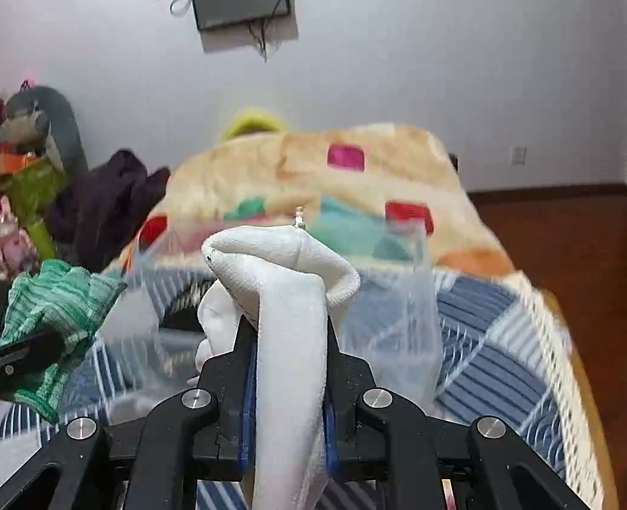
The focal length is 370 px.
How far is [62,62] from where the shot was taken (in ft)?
4.366

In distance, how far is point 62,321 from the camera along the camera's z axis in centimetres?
16.9

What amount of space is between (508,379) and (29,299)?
325 mm

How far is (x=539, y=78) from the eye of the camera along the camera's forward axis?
1373 mm

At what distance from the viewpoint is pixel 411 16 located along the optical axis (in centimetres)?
127.5

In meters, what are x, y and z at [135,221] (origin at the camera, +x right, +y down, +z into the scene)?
(-0.404, -0.074, 0.779)

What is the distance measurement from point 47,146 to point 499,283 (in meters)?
1.856

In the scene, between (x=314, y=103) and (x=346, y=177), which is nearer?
(x=346, y=177)

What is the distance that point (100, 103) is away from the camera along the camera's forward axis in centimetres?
146.7

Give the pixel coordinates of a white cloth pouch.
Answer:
(284, 320)

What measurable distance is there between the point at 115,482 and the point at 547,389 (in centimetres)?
28.2

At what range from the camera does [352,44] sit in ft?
4.447

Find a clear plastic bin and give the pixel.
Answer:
[387, 314]

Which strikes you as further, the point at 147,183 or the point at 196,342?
the point at 147,183

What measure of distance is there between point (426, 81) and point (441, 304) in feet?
4.600

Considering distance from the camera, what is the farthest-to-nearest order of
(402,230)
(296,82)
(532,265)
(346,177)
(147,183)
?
(296,82) → (532,265) → (147,183) → (346,177) → (402,230)

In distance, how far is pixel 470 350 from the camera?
10.95 inches

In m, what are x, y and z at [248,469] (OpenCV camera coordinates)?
(-0.013, 0.047, 0.070)

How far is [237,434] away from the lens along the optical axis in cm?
7.2
